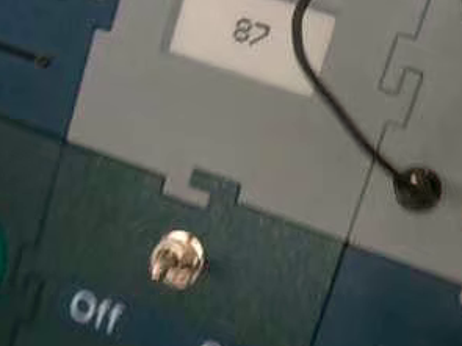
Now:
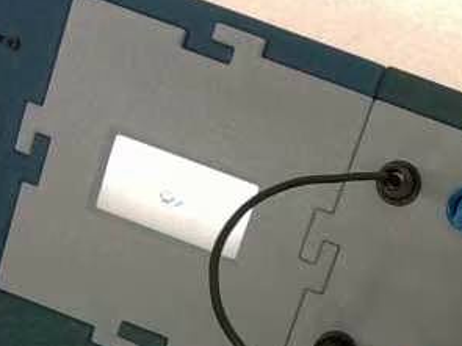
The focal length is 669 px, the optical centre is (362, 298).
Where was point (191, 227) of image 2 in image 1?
[267, 66]
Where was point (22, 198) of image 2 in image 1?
[95, 45]
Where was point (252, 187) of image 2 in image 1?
[329, 15]
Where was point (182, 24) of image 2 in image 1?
out of view
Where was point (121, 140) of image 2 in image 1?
out of view
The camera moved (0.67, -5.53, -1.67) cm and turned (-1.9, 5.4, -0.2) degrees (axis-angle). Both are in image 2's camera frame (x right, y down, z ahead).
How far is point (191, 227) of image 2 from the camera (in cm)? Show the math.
Same point in image 1: (267, 66)
Lens distortion: small
Without the rotation = (267, 66) rotated by (1.9, -5.4, 0.2) degrees = (201, 36)
Disparity in y = 36 - 227 = -191 px
Pixels from centre = 36 - 298 = -262 px
Depth = (focal length × move down - pixels from centre × move ahead) / disparity = (669 × (-5.53) - (-262) × (-1.67)) / (-191) = (-3699.57 - 437.54) / (-191) = -4137.11 / (-191) = 21.7 cm
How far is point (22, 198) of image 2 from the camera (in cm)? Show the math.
Same point in image 1: (95, 45)
Lens distortion: small
Without the rotation = (95, 45) rotated by (1.9, -5.4, 0.2) degrees = (15, 6)
Disparity in y = 6 - 198 = -192 px
Pixels from centre = 6 - 298 = -292 px
Depth = (focal length × move down - pixels from centre × move ahead) / disparity = (669 × (-5.53) - (-292) × (-1.67)) / (-192) = (-3699.57 - 487.64) / (-192) = -4187.21 / (-192) = 21.8 cm
